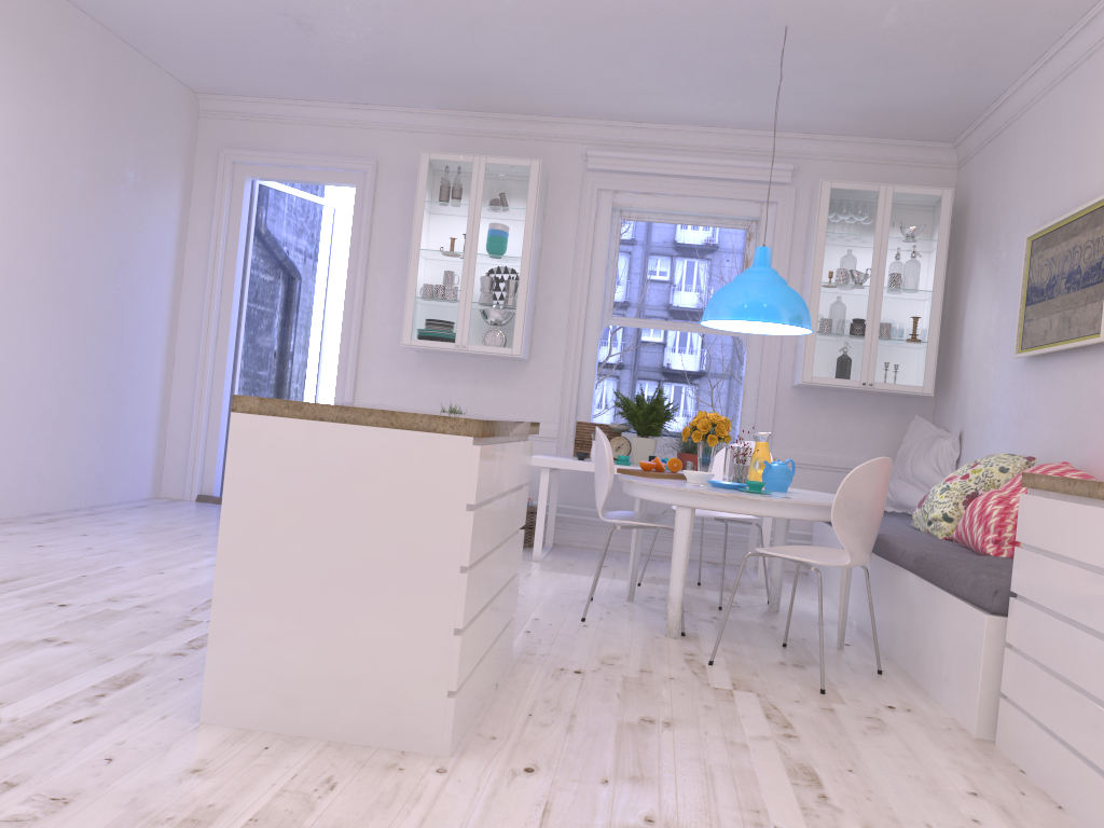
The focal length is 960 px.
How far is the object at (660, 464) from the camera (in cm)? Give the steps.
Edge pixels: (639, 463), (682, 465)
True size ≈ 21.1 cm
Size in the image = √((682 - 639)² + (465 - 463)²) = 43 px
Distance = focal length × true size / size in the image = 960 × 21.1 / 43 = 471.1 cm
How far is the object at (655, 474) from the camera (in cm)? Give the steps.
Edge pixels: (616, 471), (685, 477)
True size ≈ 33.5 cm
Size in the image = √((685 - 616)² + (477 - 471)²) = 69 px
Distance = focal length × true size / size in the image = 960 × 33.5 / 69 = 466.1 cm
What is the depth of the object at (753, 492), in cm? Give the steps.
Edge pixels: (737, 489), (771, 493)
True size ≈ 14.6 cm
Size in the image = √((771 - 737)² + (493 - 489)²) = 34 px
Distance = focal length × true size / size in the image = 960 × 14.6 / 34 = 412.2 cm
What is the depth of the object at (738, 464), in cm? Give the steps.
Edge pixels: (743, 440), (743, 484)
True size ≈ 21.0 cm
Size in the image = 484 - 440 = 44 px
Distance = focal length × true size / size in the image = 960 × 21.0 / 44 = 458.2 cm
